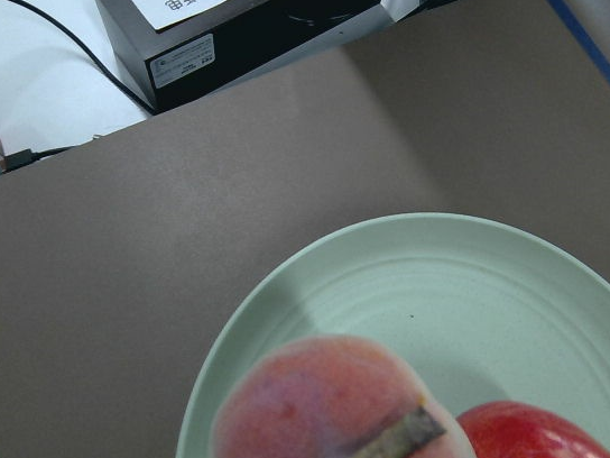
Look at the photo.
[request] Can you tell how far the green plate at pixel <453, 290> is from the camera? Use metres. Just the number.
[reply] 0.257
[request] i need the depth for the surface at <567, 228>
Use metres. Just the number.
[reply] 0.285
[request] Can you measure the surface at <557, 304> to the surface at <413, 122>? Use metres. Just the number.
[reply] 0.126
[request] Estimate how far from the lens the surface at <16, 111> is. Use metres. Just the number.
[reply] 0.379
[request] Is the surface at <417, 212> at less than 0.6 meters from the camera?
[reply] yes
[request] What's the range from the camera to the surface at <557, 304>? Use metres. Just the number.
[reply] 0.252
[request] What's the z-distance of the surface at <520, 333> from the camera? Use metres. Just the number.
[reply] 0.253
